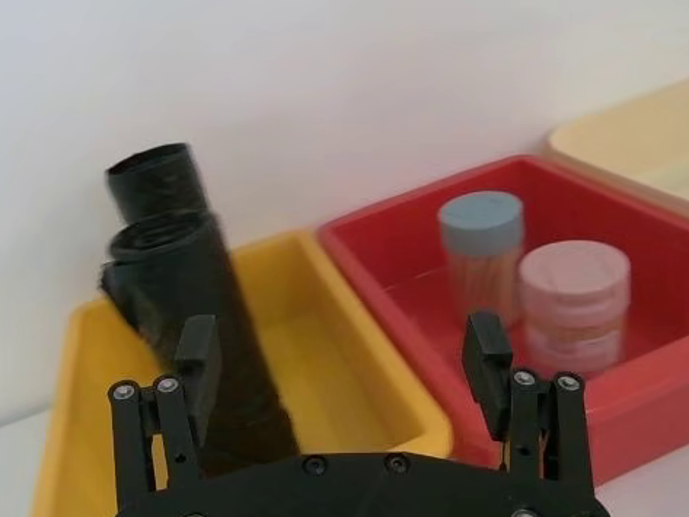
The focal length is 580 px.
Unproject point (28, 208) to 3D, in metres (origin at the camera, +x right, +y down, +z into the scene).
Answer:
(-0.210, -0.033, 0.373)

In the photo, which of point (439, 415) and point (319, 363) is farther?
point (319, 363)

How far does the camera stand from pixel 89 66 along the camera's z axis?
1.115ft

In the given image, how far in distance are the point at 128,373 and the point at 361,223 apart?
8.21 inches

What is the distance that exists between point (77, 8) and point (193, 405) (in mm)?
278

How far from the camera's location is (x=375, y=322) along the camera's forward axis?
0.337 meters

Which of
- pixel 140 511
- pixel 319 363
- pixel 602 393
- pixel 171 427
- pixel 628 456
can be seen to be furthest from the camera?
pixel 319 363

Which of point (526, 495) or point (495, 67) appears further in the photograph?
point (495, 67)

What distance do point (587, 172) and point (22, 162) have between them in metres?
0.389

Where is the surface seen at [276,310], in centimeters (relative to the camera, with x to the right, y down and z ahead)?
(-5.5, 4.2, 45.6)

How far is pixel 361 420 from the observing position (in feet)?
1.162

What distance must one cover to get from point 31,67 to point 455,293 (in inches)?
11.91

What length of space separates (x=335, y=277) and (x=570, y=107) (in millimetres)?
262

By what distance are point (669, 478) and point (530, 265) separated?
0.413 feet

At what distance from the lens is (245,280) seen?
437 mm

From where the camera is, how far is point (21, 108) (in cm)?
34.0

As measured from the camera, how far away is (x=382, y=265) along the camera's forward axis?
46.5 cm

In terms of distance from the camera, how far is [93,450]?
1.043 feet

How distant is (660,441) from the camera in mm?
286

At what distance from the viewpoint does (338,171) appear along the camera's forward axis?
0.428m

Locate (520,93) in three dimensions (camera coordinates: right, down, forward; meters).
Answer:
(0.139, -0.130, 0.462)

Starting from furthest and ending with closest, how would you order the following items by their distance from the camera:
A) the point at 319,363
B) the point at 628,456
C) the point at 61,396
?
the point at 319,363
the point at 61,396
the point at 628,456

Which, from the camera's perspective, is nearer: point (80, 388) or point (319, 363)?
point (80, 388)
